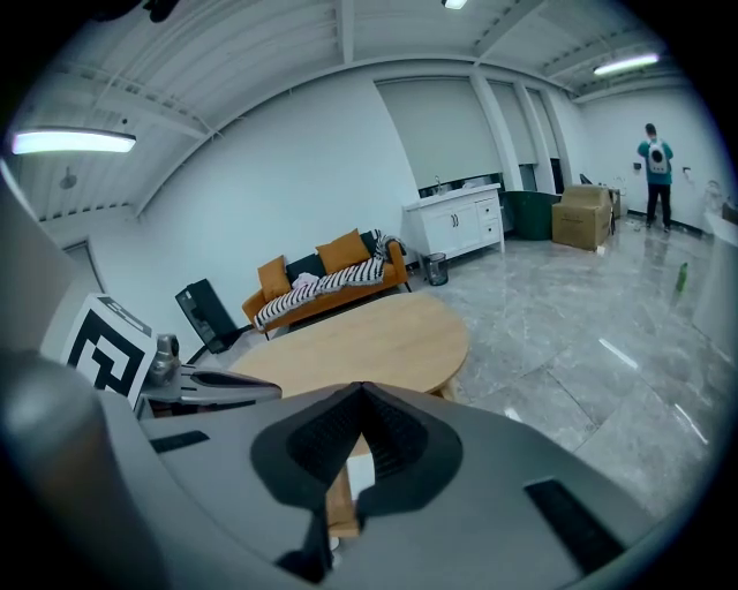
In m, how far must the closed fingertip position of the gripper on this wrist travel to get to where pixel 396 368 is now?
0.35

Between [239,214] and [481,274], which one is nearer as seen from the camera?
[481,274]

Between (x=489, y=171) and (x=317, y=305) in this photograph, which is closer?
(x=317, y=305)

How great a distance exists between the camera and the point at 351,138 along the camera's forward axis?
5.189 ft

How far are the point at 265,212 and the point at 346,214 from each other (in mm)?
997

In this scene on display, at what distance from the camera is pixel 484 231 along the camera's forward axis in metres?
1.64

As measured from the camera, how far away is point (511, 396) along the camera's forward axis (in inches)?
22.09

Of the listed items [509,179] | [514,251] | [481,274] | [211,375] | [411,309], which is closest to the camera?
[211,375]

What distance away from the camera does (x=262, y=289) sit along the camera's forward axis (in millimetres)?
1949

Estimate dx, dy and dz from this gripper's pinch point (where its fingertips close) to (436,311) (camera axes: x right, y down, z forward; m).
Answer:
(0.248, -0.009, 0.454)

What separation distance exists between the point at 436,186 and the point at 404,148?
65.1 cm

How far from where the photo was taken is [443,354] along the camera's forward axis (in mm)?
401

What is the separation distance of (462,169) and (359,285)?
221.6 cm

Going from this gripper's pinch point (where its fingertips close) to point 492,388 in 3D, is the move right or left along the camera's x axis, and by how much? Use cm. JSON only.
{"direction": "right", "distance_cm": 58.9}

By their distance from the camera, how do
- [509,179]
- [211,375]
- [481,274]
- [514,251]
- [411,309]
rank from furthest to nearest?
[509,179], [514,251], [481,274], [411,309], [211,375]

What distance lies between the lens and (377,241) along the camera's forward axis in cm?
199.5

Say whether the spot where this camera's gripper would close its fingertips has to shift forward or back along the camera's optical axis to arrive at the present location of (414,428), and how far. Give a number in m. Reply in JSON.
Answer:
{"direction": "back", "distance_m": 0.039}

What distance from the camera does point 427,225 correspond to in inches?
62.74

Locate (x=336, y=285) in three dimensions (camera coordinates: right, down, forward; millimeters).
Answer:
(-262, -124, 1579)

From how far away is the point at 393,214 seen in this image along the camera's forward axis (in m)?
1.98

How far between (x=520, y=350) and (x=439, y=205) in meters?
1.44

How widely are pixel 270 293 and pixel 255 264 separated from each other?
21.96 inches

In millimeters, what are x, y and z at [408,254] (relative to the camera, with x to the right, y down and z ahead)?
(573, -581, 2191)

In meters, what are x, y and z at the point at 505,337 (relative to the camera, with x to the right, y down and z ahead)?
(0.814, 0.222, 0.836)

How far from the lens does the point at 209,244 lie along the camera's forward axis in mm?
1888

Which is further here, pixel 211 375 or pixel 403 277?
pixel 403 277

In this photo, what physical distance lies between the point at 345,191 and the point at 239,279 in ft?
6.02
